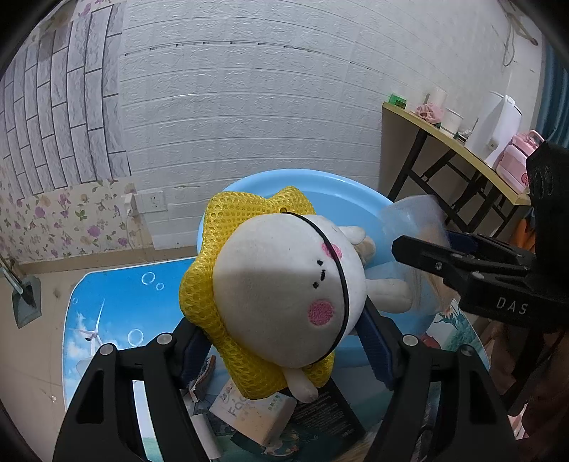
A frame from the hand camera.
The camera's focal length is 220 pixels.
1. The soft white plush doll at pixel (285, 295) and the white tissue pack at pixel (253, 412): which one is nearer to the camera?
soft white plush doll
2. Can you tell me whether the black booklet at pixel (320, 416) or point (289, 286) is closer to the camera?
point (289, 286)
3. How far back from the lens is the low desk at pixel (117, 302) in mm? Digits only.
201
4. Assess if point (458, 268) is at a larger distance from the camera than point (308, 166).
no
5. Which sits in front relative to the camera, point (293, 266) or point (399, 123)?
point (293, 266)
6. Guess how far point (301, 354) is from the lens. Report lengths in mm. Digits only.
79
